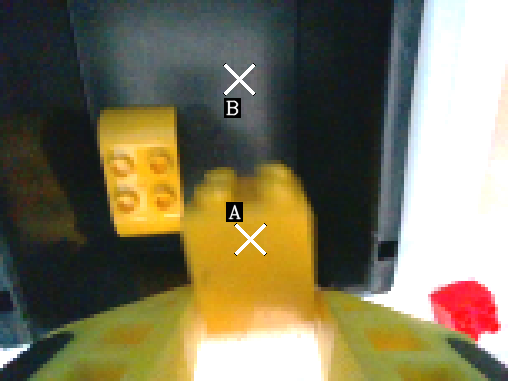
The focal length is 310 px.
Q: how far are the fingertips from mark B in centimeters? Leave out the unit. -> 10.3
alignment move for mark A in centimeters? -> left: 0.2; up: 2.6
